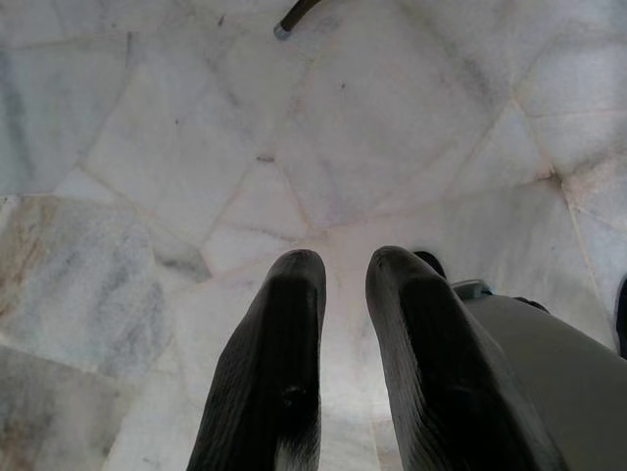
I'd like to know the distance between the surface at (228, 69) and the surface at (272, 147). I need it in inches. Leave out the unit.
6.9
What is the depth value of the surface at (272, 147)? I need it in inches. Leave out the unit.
28.1
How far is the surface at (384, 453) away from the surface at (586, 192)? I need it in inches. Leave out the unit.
20.5
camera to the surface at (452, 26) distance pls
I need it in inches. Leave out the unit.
26.0
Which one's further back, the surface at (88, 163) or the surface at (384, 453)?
surface at (88, 163)
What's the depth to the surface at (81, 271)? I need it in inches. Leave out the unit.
31.3
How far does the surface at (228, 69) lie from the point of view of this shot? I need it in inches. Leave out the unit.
29.1
